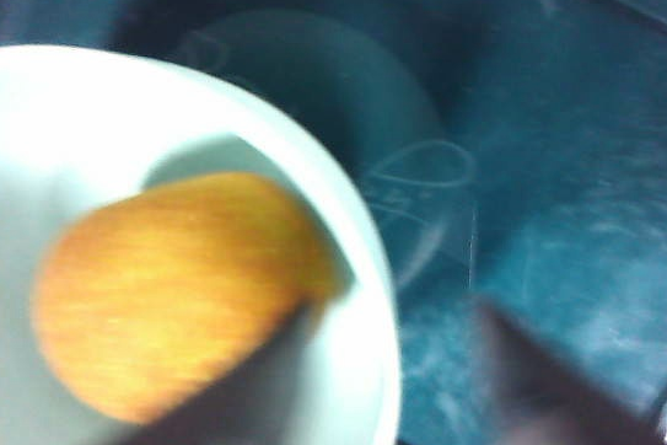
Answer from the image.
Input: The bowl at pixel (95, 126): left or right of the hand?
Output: Left.
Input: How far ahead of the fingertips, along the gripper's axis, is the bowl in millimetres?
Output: About 19 millimetres.
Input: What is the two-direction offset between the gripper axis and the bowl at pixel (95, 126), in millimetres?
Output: 69 millimetres left and 38 millimetres up.
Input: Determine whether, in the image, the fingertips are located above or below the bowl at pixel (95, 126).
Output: Below.
